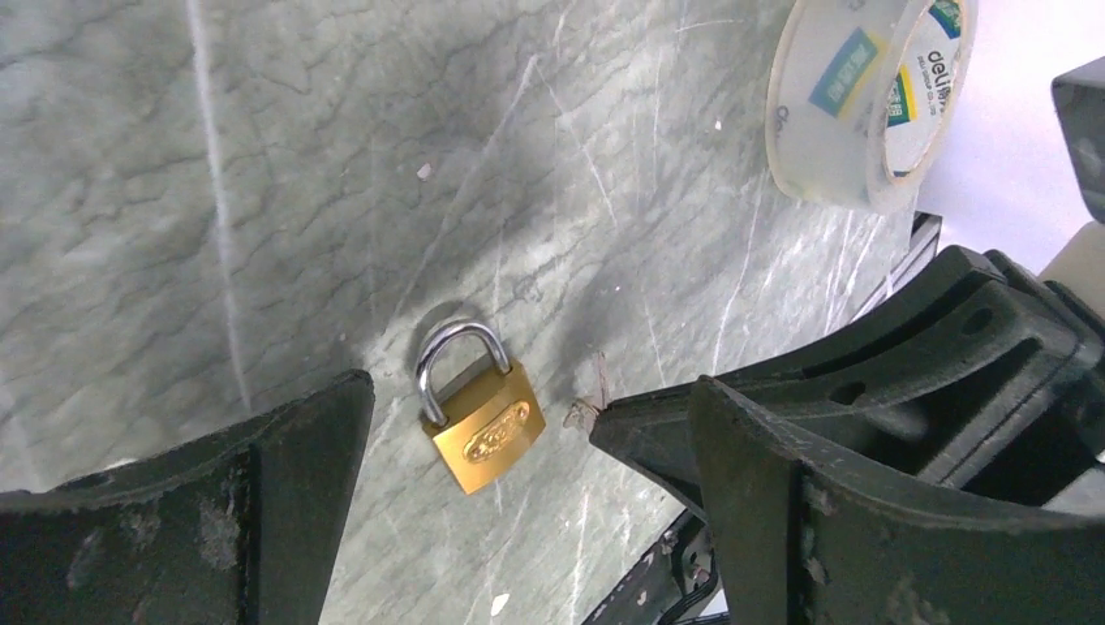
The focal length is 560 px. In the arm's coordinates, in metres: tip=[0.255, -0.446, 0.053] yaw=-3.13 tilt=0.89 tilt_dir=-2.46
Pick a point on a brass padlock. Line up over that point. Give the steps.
Brass padlock: at (480, 426)
Going straight down, the gripper lands at: (454, 342)
Gap right in the picture ≈ 0.001 m
Gap up in the picture ≈ -0.025 m
Picture right, in the arm's axes = (cos(yaw), sin(yaw)) = (cos(-3.13), sin(-3.13)) = (-1.000, -0.012)
Picture up, in the arm's axes = (-sin(yaw), cos(yaw)) = (0.012, -1.000)
Move = gap right × picture right + gap up × picture up = 0.001 × (-1.000, -0.012) + (-0.025) × (0.012, -1.000) = (-0.001, 0.025) m
Target = tip + move = (0.255, -0.446) + (-0.001, 0.025) = (0.254, -0.421) m
Length of the move = √((-0.001)² + 0.025²) = 0.025 m
Already lined up (within 0.02 m)? 0.025 ≥ 0.02, so no
